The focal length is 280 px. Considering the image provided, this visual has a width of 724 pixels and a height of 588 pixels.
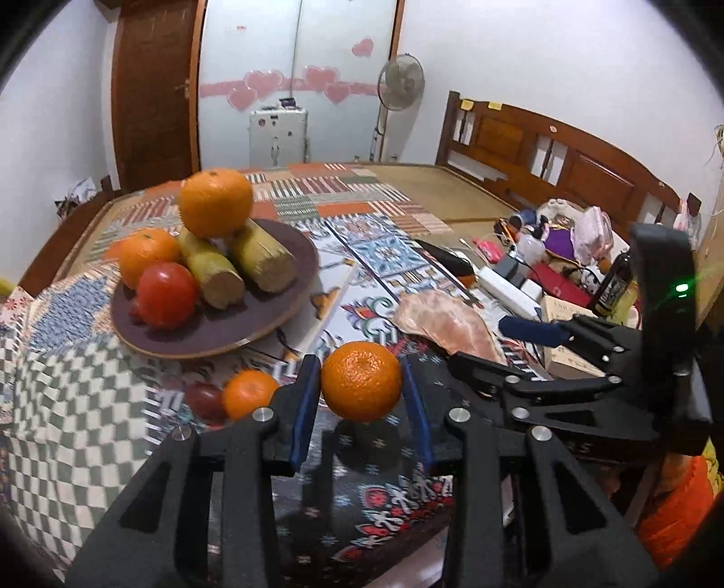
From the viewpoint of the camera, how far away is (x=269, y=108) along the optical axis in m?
1.429

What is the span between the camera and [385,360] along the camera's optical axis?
11.4cm

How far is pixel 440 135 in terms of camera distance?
5.122ft

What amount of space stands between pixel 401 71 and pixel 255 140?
1035 millimetres

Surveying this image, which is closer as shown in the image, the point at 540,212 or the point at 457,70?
the point at 540,212

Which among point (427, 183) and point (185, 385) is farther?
point (427, 183)

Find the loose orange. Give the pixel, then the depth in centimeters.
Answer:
[361, 381], 10.7 centimeters

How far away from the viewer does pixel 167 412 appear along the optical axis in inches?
5.14

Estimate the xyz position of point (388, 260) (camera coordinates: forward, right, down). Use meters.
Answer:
(0.292, 0.027, -0.033)

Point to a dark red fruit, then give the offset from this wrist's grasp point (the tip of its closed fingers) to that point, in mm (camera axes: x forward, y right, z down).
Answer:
(206, 400), offset (0, -88, 27)

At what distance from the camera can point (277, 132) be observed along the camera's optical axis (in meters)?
1.463

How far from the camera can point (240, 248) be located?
0.692ft

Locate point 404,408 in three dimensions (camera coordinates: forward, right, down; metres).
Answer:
(0.160, 0.026, 0.072)

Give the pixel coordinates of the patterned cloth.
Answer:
(362, 253)

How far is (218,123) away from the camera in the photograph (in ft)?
5.043

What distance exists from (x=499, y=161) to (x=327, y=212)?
998mm

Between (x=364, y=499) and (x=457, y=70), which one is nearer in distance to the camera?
(x=364, y=499)

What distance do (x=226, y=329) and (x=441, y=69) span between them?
6.536ft

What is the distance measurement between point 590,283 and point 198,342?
87.5cm

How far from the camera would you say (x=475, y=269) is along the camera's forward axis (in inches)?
25.11
